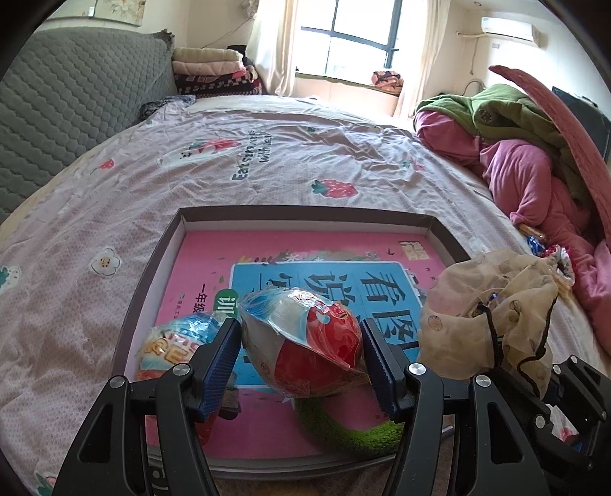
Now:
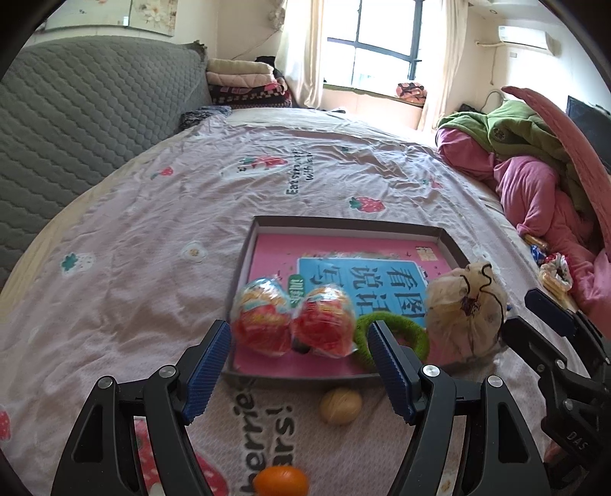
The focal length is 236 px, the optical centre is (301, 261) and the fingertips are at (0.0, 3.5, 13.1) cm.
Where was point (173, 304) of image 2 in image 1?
[77, 333]
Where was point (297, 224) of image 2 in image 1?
[238, 216]
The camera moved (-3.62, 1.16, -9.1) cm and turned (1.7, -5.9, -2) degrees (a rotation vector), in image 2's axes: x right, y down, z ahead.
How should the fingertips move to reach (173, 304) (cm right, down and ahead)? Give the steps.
Match in image 1: (77, 333)
Lens distortion: too large to triangulate
Depth by eye ≈ 23.3 cm
Right of the camera ≈ -14.4 cm
Down from the camera ≈ 4.7 cm
From the fingertips = (right, down, depth) − fingertips = (-14.4, 4.7, 23.3) − (0.0, 3.5, 13.1) = (-14.4, 1.2, 10.2) cm
Between the fingers? no
